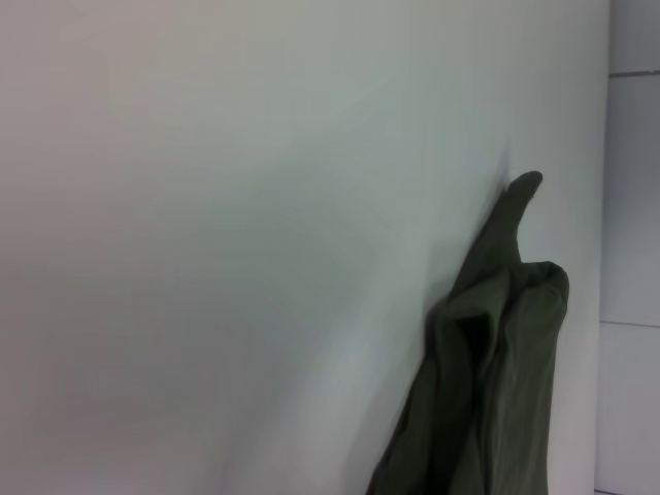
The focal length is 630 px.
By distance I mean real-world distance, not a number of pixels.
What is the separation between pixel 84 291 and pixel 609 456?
1218mm

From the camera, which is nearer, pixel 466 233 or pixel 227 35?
pixel 227 35

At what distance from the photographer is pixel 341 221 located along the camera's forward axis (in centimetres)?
15.9

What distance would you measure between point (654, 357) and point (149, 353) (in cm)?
105.8

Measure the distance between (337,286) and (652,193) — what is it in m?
0.867

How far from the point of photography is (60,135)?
0.082 meters

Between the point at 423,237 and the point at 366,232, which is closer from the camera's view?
the point at 366,232

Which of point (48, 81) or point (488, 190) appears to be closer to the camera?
point (48, 81)

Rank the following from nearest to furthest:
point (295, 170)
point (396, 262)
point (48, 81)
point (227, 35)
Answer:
1. point (48, 81)
2. point (227, 35)
3. point (295, 170)
4. point (396, 262)

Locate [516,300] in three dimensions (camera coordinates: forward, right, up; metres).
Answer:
(0.273, 0.083, -0.021)

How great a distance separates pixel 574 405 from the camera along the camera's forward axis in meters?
0.731

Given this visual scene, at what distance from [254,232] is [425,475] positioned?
11.8 centimetres

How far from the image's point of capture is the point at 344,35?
0.503ft

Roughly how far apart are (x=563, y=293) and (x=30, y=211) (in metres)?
0.273

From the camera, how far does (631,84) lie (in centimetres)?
85.4

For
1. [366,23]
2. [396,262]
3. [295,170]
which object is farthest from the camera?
[396,262]

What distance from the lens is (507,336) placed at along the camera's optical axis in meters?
0.248

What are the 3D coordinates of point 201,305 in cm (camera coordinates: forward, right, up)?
(11.0, -2.1, -0.9)

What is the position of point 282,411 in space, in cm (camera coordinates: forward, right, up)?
(13.8, -0.9, -3.5)

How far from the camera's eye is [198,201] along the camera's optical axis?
0.353 ft

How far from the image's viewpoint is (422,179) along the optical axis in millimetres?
213

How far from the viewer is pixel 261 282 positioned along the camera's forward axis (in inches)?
5.01

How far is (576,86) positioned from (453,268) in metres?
0.403
